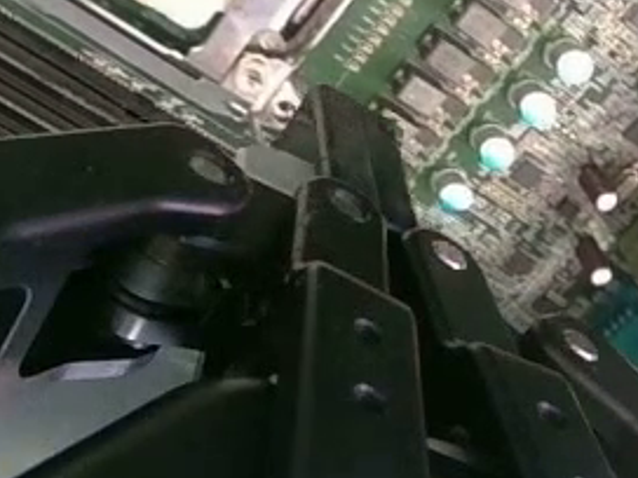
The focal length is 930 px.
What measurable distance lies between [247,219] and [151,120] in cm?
11.1

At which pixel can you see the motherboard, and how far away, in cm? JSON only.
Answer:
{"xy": [634, 31], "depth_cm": 21.4}

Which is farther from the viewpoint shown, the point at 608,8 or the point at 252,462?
the point at 608,8

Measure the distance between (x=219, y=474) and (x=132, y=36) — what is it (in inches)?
5.80

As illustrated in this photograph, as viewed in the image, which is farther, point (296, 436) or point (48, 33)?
point (48, 33)

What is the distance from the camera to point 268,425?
8.3cm

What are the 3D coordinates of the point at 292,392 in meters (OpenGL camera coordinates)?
(-0.002, -0.013, -0.083)

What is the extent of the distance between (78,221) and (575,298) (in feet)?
0.619

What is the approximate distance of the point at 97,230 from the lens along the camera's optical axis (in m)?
0.095

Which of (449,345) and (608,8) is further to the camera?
(608,8)

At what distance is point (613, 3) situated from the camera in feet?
0.692

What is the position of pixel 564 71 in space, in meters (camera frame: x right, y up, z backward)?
(0.055, 0.038, -0.210)

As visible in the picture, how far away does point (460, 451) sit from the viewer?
0.314 feet

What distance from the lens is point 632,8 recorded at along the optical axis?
211mm

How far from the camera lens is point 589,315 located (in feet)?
0.845

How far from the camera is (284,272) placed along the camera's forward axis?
0.350 ft

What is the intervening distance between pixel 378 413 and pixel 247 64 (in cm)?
13.8

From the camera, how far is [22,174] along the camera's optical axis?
0.304ft
